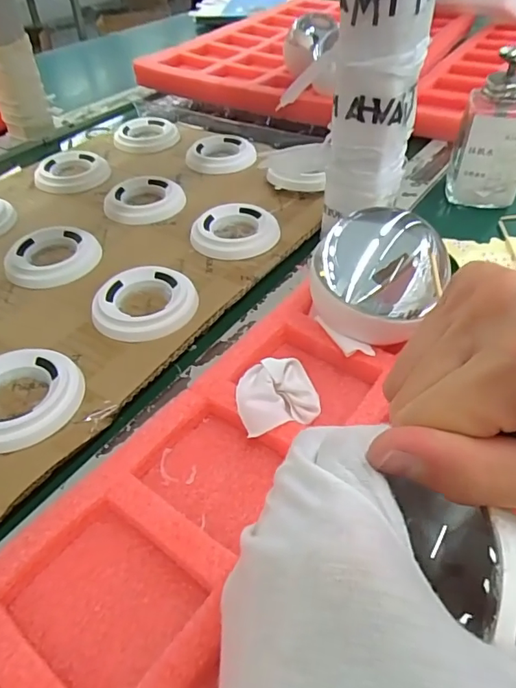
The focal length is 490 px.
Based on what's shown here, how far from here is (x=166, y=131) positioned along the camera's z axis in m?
0.555

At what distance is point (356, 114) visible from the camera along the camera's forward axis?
0.335 metres

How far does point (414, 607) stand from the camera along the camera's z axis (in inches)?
4.56

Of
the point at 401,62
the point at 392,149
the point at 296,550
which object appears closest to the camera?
the point at 296,550

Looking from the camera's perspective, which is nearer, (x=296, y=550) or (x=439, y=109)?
(x=296, y=550)

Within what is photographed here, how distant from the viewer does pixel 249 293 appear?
365 millimetres

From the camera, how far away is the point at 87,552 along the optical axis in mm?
213

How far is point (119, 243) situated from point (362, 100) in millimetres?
214

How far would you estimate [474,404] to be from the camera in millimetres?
138

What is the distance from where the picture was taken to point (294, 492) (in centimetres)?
14.9

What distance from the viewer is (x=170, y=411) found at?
250 millimetres

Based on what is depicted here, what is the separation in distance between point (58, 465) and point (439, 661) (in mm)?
208

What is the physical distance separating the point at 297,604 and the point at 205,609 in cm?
7.8

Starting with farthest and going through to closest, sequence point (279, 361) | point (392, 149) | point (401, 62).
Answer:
point (392, 149) > point (401, 62) > point (279, 361)

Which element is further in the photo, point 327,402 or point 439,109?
point 439,109

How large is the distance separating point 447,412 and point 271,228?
28.1 cm

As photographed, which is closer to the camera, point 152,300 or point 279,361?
point 279,361

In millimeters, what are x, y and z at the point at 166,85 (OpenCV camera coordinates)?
(-117, -332, 636)

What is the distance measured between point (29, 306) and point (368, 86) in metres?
0.274

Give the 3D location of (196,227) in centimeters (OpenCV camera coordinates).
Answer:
(-5.0, -9.4, 40.1)

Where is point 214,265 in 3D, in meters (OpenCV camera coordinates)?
(-0.034, -0.060, 0.380)

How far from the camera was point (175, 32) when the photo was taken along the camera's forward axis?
119.5cm

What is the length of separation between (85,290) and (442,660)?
326 mm
